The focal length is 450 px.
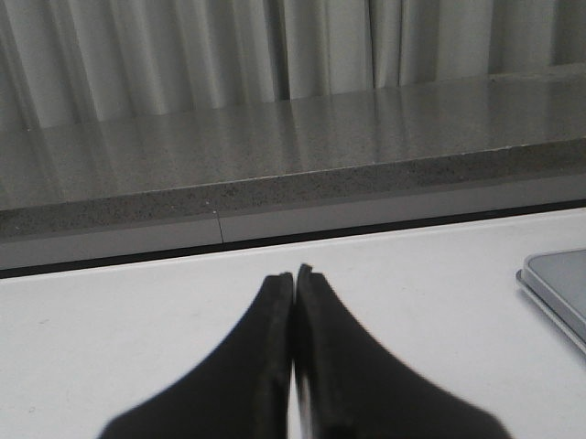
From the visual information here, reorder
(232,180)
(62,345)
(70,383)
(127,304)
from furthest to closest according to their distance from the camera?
(232,180) → (127,304) → (62,345) → (70,383)

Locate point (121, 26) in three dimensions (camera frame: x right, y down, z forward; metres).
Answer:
(-0.415, -0.415, 1.090)

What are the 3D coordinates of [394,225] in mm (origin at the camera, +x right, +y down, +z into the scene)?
(134, 35, 601)

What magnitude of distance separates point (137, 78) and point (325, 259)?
81.6 cm

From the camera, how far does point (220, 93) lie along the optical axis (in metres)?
1.12

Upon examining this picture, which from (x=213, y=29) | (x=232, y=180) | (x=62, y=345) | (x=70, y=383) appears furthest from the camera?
(x=213, y=29)

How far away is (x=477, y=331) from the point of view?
39.6cm

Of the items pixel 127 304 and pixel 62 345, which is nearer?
pixel 62 345

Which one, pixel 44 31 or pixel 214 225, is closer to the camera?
pixel 214 225

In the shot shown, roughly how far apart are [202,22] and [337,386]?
3.622 ft

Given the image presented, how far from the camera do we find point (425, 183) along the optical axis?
569 millimetres

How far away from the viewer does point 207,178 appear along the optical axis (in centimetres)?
58.2

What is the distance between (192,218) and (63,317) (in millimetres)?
183

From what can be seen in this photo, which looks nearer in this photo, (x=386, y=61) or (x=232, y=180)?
(x=232, y=180)

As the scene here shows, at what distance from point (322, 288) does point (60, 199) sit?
0.55 m

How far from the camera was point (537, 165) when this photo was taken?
0.57m

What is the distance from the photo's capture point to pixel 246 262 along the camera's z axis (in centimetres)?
56.0

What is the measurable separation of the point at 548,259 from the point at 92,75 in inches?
41.50

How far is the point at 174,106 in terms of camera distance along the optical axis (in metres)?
1.15

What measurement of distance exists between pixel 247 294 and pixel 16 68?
974 millimetres

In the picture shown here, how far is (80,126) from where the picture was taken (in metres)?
1.10

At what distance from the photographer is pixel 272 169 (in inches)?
23.06

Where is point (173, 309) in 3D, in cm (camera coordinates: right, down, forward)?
(-12.9, 11.8, 48.2)
